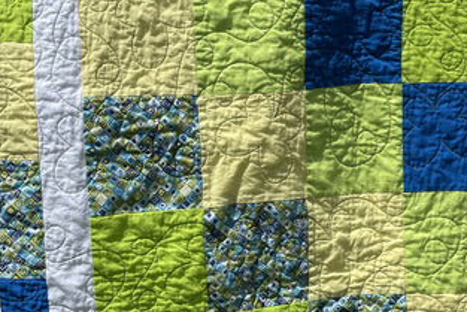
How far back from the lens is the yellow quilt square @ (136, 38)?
111.6 centimetres
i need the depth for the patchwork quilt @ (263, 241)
117.7 centimetres
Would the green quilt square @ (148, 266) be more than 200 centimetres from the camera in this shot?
no
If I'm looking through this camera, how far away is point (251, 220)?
116.8 centimetres
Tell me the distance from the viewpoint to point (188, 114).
113.6 centimetres
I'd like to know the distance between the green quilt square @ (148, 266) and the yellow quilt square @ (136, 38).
24.1 centimetres
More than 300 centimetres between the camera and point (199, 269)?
no
